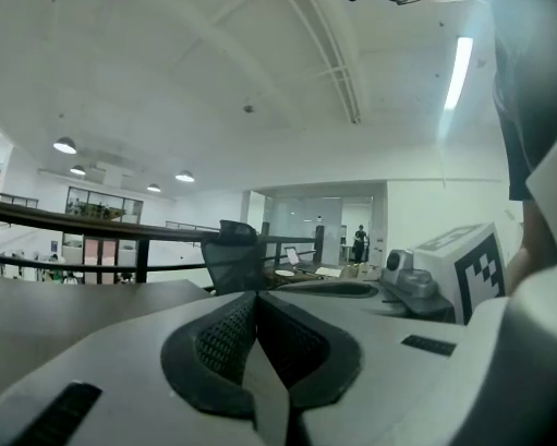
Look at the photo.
Question: What depth would a depth sensor at the camera report for the spot at pixel (313, 145), in metres?
Answer: ~3.33 metres

Question: Which one is more in the foreground, the spot at pixel (307, 242) or the spot at pixel (122, 167)?
Answer: The spot at pixel (307, 242)

Question: how much further back is the spot at pixel (290, 230) compared to the spot at pixel (372, 220)
Give it in metres.
Answer: ~0.87 metres

Question: Which is closer: the spot at pixel (269, 188), the spot at pixel (152, 211)?
Answer: The spot at pixel (269, 188)

